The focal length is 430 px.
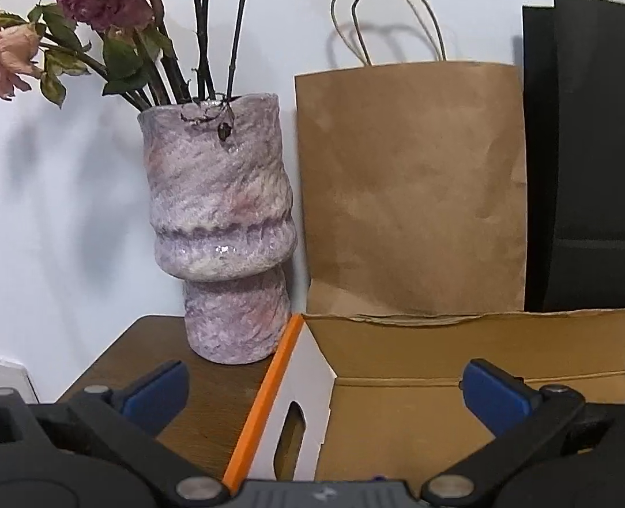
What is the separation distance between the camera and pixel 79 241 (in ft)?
1.758

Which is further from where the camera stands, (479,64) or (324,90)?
(324,90)

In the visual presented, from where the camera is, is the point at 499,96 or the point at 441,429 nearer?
the point at 441,429

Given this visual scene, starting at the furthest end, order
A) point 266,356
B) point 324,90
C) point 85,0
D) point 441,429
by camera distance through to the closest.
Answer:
point 266,356 → point 324,90 → point 441,429 → point 85,0

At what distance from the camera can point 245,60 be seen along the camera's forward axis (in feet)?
1.352

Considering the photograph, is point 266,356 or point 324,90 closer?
point 324,90

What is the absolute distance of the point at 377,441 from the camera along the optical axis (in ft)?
0.964

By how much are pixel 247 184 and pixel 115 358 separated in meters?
0.244

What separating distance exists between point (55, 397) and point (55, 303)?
0.752ft

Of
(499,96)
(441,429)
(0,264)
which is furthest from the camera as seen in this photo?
(0,264)

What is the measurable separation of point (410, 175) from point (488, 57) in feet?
0.507

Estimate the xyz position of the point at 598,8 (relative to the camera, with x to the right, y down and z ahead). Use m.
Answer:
(0.226, -0.196, 0.244)

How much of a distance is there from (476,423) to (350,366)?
11.6 cm

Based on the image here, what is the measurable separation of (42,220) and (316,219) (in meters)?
0.419

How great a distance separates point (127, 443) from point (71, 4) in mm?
275

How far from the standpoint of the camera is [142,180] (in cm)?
48.5

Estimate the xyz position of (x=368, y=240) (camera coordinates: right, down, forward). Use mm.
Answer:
(51, -13, 386)

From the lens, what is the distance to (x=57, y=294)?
0.580m

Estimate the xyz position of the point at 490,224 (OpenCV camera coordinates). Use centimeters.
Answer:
(15.2, -2.6, 34.7)

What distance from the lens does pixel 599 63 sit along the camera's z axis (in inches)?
10.14

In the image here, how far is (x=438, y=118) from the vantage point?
340 mm

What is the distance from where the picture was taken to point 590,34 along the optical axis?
252 millimetres

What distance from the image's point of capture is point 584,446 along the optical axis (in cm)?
7.9
